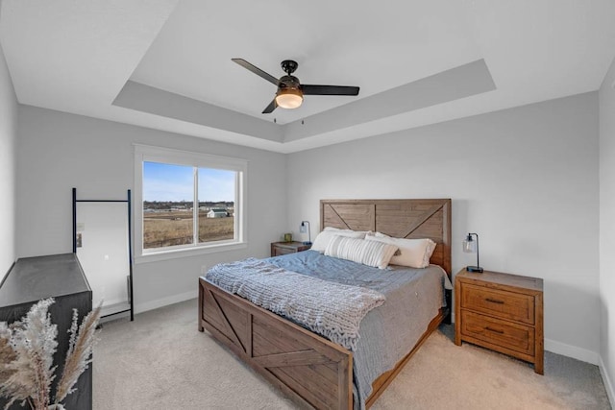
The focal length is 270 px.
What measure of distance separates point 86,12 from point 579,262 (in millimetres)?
4130

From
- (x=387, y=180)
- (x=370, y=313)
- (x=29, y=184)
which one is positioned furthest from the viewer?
(x=387, y=180)

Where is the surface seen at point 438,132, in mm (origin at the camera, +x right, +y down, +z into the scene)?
(1638, -900, 3334)

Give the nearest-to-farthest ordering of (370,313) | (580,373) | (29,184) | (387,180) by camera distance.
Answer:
1. (370,313)
2. (580,373)
3. (29,184)
4. (387,180)

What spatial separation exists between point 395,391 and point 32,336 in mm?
2184

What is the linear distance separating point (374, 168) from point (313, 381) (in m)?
2.94

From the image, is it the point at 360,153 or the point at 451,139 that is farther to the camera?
the point at 360,153

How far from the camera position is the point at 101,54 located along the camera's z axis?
6.02 feet

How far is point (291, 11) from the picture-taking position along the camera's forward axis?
180 cm

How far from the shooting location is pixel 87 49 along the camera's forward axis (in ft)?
5.82

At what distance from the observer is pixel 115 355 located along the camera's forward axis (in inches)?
98.5

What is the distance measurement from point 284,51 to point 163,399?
2.89 m

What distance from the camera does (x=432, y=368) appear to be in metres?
2.30

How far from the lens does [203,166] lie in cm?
410

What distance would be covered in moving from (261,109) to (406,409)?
11.6ft

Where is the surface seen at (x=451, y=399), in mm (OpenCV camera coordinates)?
(1044, 1418, 1940)

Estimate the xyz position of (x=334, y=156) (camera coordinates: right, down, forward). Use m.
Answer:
(0.46, -0.81, 4.49)

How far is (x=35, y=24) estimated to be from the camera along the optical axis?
1529 mm

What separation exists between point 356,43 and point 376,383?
2586 millimetres

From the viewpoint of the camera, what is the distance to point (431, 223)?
3.35 meters

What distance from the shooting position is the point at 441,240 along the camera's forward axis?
129 inches

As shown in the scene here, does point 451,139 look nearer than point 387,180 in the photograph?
Yes

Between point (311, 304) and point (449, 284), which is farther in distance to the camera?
point (449, 284)
